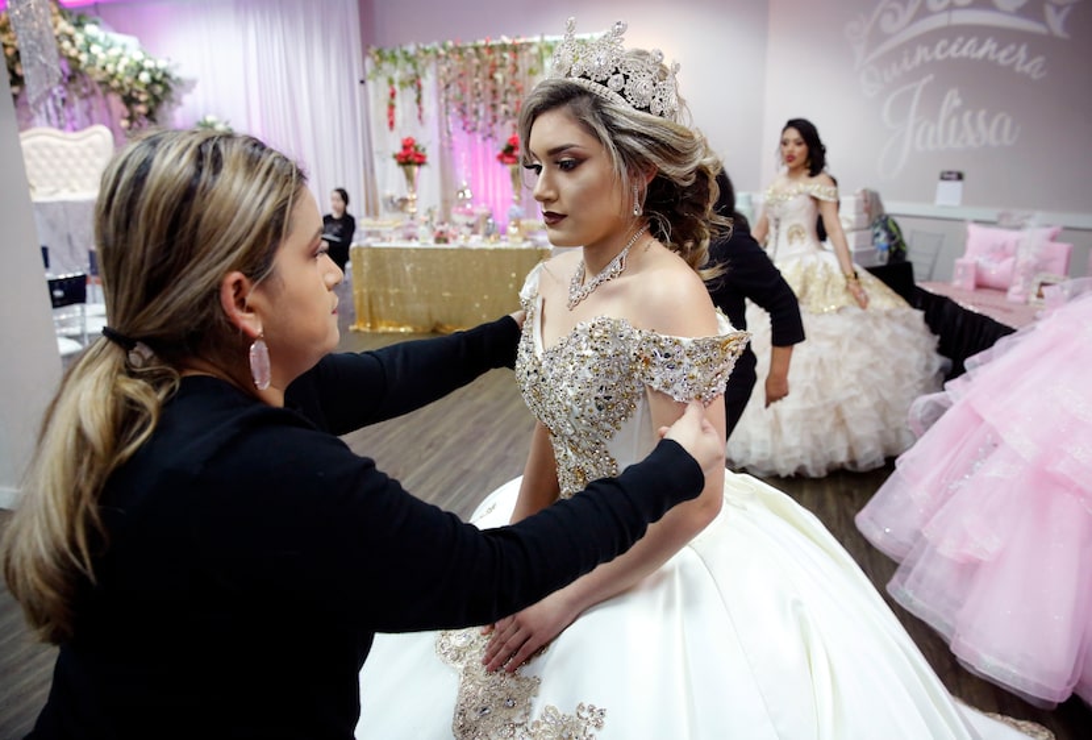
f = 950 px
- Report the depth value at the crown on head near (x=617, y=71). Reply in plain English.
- The estimated depth of the crown on head near (x=617, y=71) from the camera is 48.2 in.
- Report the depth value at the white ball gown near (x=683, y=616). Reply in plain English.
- The estimated depth of the white ball gown near (x=683, y=616) from the camera is 46.1 in.
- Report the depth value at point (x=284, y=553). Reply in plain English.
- The estimated depth of point (x=284, y=553) from the camera is 33.2 in.
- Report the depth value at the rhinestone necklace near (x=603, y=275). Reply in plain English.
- The estimated depth of the rhinestone necklace near (x=603, y=275) from the camera is 52.0 in.
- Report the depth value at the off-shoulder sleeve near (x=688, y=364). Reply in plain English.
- The estimated depth of the off-shoulder sleeve near (x=688, y=364) from the camera is 46.5 in.
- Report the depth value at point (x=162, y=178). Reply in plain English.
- The estimated depth of point (x=162, y=178) from the camera is 34.3 in.
